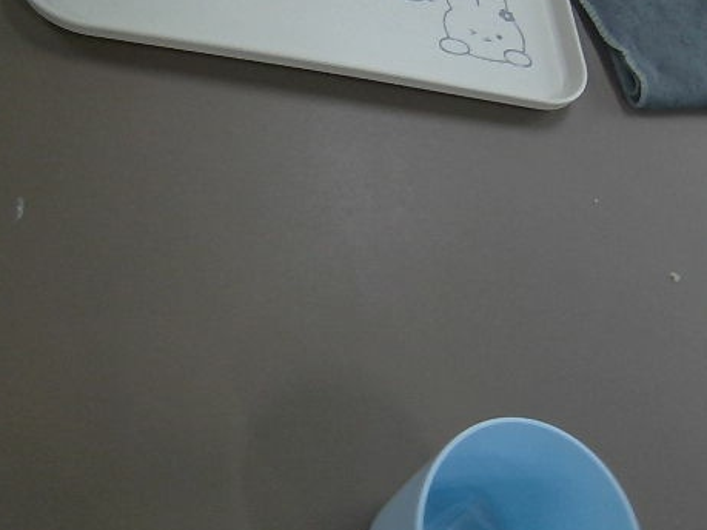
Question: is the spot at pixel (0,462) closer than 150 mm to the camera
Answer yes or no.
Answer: no

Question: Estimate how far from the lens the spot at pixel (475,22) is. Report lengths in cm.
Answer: 40.0

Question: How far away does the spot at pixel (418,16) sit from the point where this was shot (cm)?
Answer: 39.5

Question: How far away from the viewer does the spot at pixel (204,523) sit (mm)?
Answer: 271

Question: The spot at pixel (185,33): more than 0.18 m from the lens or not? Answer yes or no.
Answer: yes

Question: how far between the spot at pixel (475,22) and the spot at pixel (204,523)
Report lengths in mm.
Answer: 294

